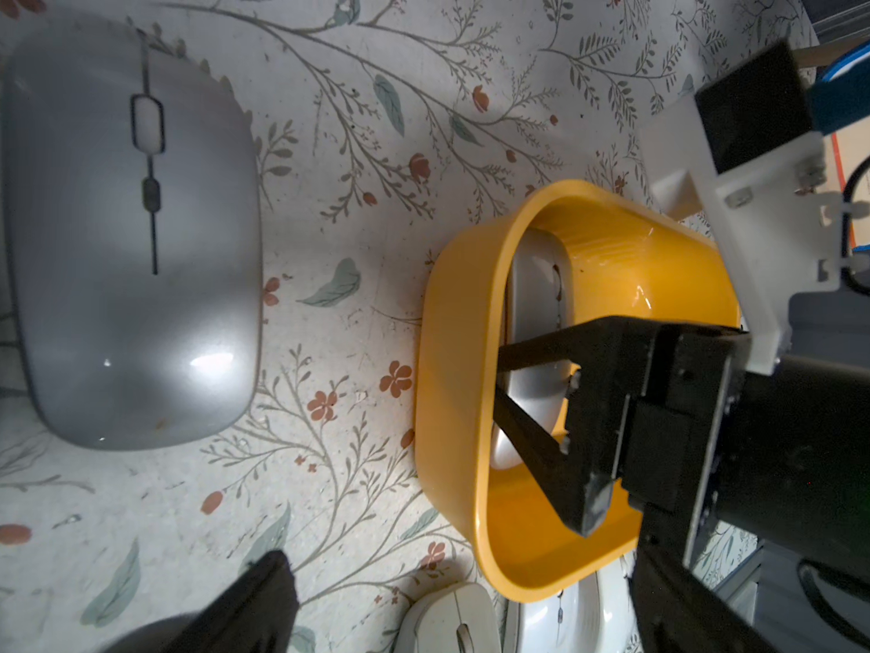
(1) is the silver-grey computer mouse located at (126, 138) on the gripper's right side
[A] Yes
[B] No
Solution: [B] No
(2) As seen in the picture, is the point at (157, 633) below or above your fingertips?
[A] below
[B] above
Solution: [A] below
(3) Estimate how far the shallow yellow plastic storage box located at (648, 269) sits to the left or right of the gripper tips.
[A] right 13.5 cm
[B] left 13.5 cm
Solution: [A] right 13.5 cm
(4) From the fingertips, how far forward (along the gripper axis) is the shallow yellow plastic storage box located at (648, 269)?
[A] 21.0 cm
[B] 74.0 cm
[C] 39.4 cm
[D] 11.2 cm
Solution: [A] 21.0 cm
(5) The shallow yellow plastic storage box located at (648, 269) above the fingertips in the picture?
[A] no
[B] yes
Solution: [B] yes
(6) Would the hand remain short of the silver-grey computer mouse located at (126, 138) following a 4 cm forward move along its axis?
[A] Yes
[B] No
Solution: [A] Yes
